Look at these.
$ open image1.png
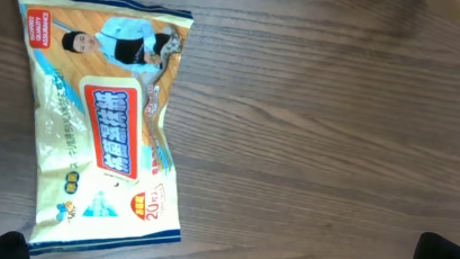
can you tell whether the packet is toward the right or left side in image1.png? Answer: left
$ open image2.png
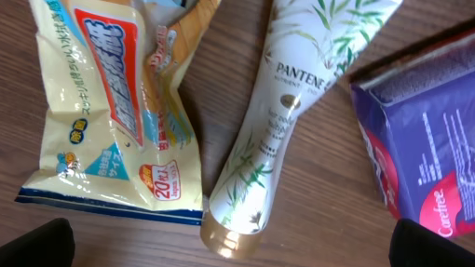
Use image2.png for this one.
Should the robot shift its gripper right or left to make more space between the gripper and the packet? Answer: left
